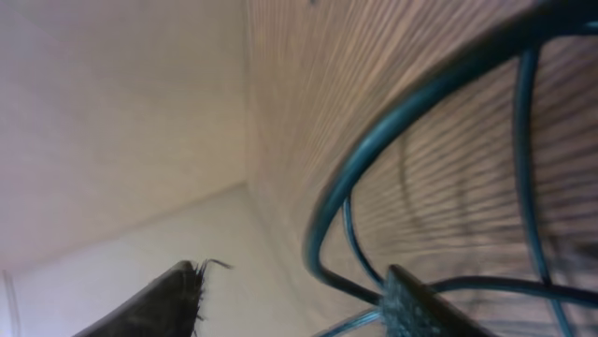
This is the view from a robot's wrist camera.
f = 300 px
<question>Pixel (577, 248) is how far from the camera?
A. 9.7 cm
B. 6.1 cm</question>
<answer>A. 9.7 cm</answer>
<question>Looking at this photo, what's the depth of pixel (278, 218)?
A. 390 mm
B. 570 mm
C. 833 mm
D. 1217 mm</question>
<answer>B. 570 mm</answer>
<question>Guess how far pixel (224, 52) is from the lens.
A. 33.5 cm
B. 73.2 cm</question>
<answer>A. 33.5 cm</answer>
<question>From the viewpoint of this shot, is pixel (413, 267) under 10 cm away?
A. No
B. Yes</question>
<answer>A. No</answer>
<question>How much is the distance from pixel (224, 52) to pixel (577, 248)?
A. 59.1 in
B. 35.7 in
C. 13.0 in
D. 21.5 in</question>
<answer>C. 13.0 in</answer>
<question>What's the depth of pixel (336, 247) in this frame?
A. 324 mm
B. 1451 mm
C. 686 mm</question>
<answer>A. 324 mm</answer>
